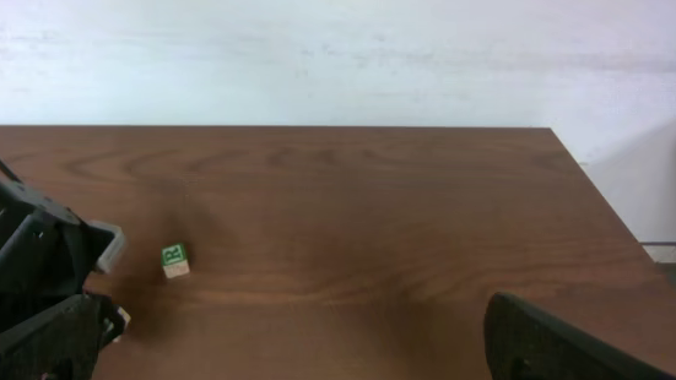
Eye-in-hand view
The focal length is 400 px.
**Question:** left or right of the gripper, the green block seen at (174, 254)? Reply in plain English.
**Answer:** Relative to my fingers, the green block seen at (174, 254) is on my left.

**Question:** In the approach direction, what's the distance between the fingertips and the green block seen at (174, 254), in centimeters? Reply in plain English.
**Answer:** Moving straight along its axis, the tool tip reaches the level of the green block seen at (174, 254) after 35.6 cm.

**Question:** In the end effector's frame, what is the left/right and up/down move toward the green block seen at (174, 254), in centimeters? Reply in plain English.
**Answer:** The alignment correction needed for the green block seen at (174, 254) in the gripper's own frame is 14.5 cm left and 23.1 cm down.

